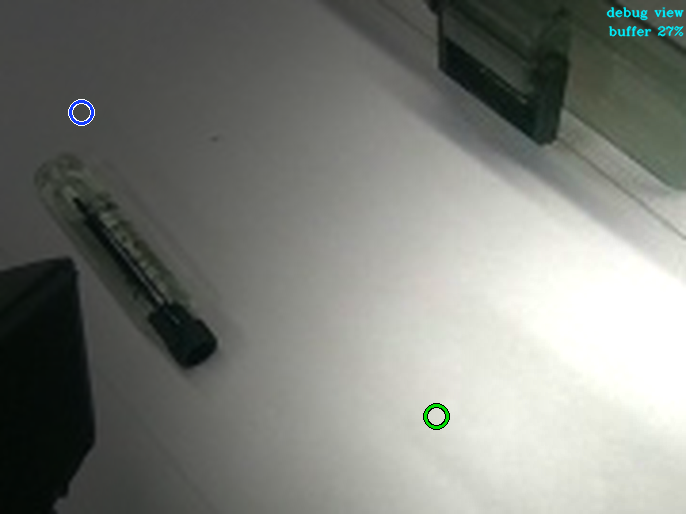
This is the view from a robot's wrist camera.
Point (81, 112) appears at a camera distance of 0.18 meters.
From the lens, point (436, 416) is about 0.14 meters away.
